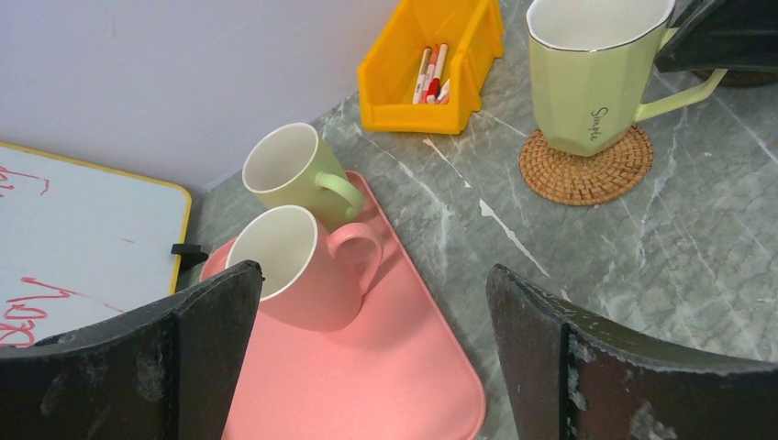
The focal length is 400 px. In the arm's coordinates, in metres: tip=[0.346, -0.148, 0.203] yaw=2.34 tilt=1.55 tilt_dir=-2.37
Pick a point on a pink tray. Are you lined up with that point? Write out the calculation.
Pink tray: at (373, 380)
Where the gripper would land, going straight down: (474, 390)
Gap right in the picture ≈ -0.081 m
Gap up in the picture ≈ 0.017 m
Picture right, in the arm's axes = (cos(yaw), sin(yaw)) = (cos(2.34), sin(2.34)) = (-0.696, 0.718)
Picture up, in the arm's axes = (-sin(yaw), cos(yaw)) = (-0.718, -0.696)
Move = gap right × picture right + gap up × picture up = -0.081 × (-0.696, 0.718) + 0.017 × (-0.718, -0.696) = (0.044, -0.070) m
Goal = tip + move = (0.346, -0.148) + (0.044, -0.070) = (0.390, -0.218) m
Distance to move = √(0.044² + (-0.070)²) = 0.083 m
Lined up (within 0.02 m)? 0.083 ≥ 0.02, so no
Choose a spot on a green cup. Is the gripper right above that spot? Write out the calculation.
Green cup: at (319, 192)
Where the gripper would land, going straight down: (474, 390)
Gap right in the picture ≈ -0.102 m
Gap up in the picture ≈ 0.159 m
Picture right, in the arm's axes = (cos(yaw), sin(yaw)) = (cos(2.34), sin(2.34)) = (-0.696, 0.718)
Picture up, in the arm's axes = (-sin(yaw), cos(yaw)) = (-0.718, -0.696)
Move = gap right × picture right + gap up × picture up = -0.102 × (-0.696, 0.718) + 0.159 × (-0.718, -0.696) = (-0.043, -0.184) m
Goal = tip + move = (0.346, -0.148) + (-0.043, -0.184) = (0.303, -0.332) m
Distance to move = √((-0.043)² + (-0.184)²) = 0.189 m
Lined up (within 0.02 m)? 0.189 ≥ 0.02, so no
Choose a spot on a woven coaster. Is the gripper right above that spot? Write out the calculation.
Woven coaster: at (576, 181)
Where the gripper would land, going straight down: (474, 390)
Gap right in the picture ≈ 0.111 m
Gap up in the picture ≈ 0.160 m
Picture right, in the arm's axes = (cos(yaw), sin(yaw)) = (cos(2.34), sin(2.34)) = (-0.696, 0.718)
Picture up, in the arm's axes = (-sin(yaw), cos(yaw)) = (-0.718, -0.696)
Move = gap right × picture right + gap up × picture up = 0.111 × (-0.696, 0.718) + 0.160 × (-0.718, -0.696) = (-0.192, -0.032) m
Goal = tip + move = (0.346, -0.148) + (-0.192, -0.032) = (0.154, -0.180) m
Distance to move = √((-0.192)² + (-0.032)²) = 0.195 m
Lined up (within 0.02 m)? 0.195 ≥ 0.02, so no
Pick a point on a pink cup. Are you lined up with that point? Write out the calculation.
Pink cup: at (315, 288)
Where the gripper would land, going straight down: (474, 390)
Gap right in the picture ≈ -0.092 m
Gap up in the picture ≈ 0.061 m
Picture right, in the arm's axes = (cos(yaw), sin(yaw)) = (cos(2.34), sin(2.34)) = (-0.696, 0.718)
Picture up, in the arm's axes = (-sin(yaw), cos(yaw)) = (-0.718, -0.696)
Move = gap right × picture right + gap up × picture up = -0.092 × (-0.696, 0.718) + 0.061 × (-0.718, -0.696) = (0.020, -0.109) m
Goal = tip + move = (0.346, -0.148) + (0.020, -0.109) = (0.366, -0.257) m
Distance to move = √(0.020² + (-0.109)²) = 0.111 m
Lined up (within 0.02 m)? 0.111 ≥ 0.02, so no
